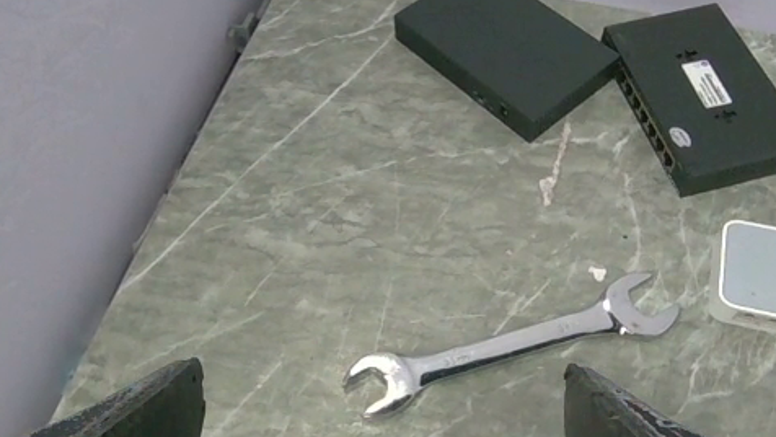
The separation between the fingertips and the spanner at pixel (612, 317) measures 347 millimeters.
